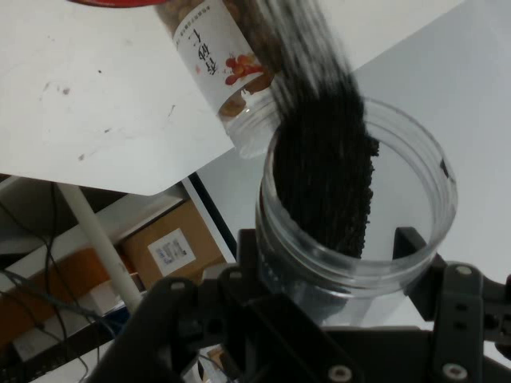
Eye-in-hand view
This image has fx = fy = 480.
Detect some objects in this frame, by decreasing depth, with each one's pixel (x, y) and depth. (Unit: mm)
cardboard box: [180, 243], 1271 mm
labeled plastic jar: [220, 42], 298 mm
red object: [231, 80], 296 mm
red object: [231, 62], 295 mm
red object: [238, 69], 294 mm
red object: [243, 60], 294 mm
red object: [250, 69], 293 mm

